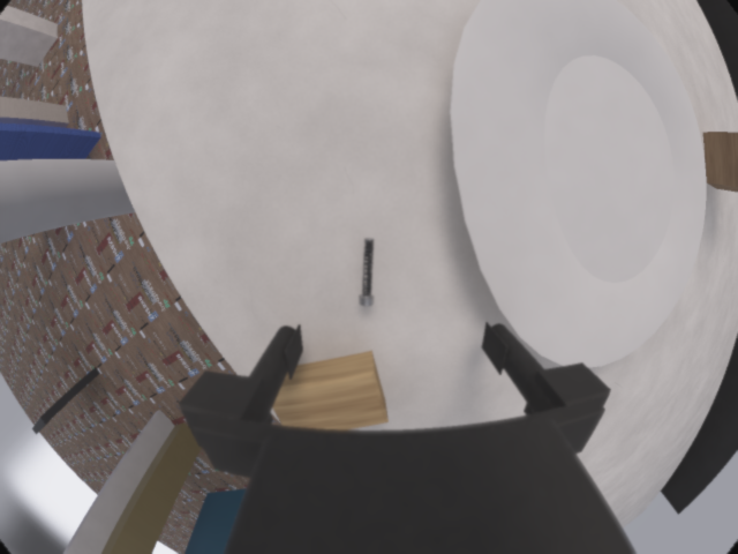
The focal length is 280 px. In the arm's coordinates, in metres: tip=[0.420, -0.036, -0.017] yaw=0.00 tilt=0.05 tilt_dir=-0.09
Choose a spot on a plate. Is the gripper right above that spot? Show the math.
Plate: at (577, 173)
Spot straight below the gripper: (392, 327)
Offset right in the image ≈ 0.085 m
Offset up in the image ≈ 0.072 m
Image right, in the arm's axes = (cos(yaw), sin(yaw)) = (cos(0.00), sin(0.00)) = (1.000, 0.000)
Image up, in the arm's axes = (-sin(yaw), cos(yaw)) = (0.000, 1.000)
Move = offset right × image right + offset up × image up = 0.085 × (1.000, 0.000) + 0.072 × (0.000, 1.000) = (0.085, 0.072) m
New position = tip + move = (0.420, -0.036) + (0.085, 0.072) = (0.505, 0.036) m
Length of the move = √(0.085² + 0.072²) = 0.111 m
Lined up (within 0.02 m)? 0.111 ≥ 0.02, so no
